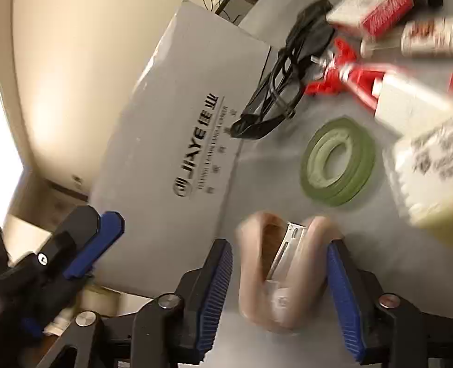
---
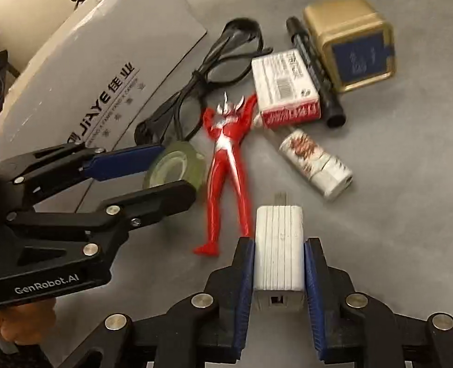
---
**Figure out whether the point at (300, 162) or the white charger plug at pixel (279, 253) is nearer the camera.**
The white charger plug at pixel (279, 253).

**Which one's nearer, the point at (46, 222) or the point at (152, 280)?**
The point at (46, 222).

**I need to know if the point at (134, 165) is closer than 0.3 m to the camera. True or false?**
True.

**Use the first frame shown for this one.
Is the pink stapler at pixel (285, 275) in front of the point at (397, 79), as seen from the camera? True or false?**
False.

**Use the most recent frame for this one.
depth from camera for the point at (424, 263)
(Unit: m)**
0.108 m.

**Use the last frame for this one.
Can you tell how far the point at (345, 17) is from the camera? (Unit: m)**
0.143 m.

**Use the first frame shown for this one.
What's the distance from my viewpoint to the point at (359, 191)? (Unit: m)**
0.124 m.

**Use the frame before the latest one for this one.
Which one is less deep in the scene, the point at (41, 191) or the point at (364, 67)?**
The point at (364, 67).

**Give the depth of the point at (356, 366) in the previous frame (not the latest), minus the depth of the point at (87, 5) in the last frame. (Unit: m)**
-0.278 m.

